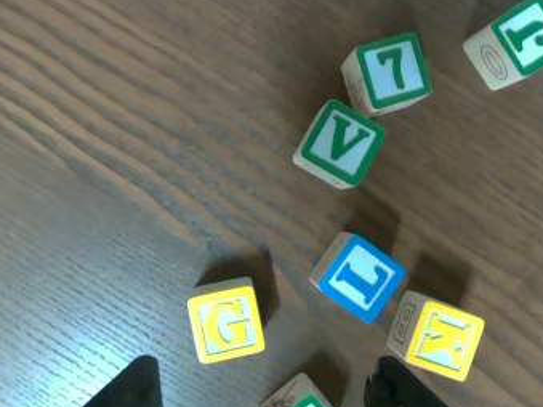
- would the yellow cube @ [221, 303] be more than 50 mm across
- No.
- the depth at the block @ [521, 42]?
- 239 mm.
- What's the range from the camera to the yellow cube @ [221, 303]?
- 230 mm.
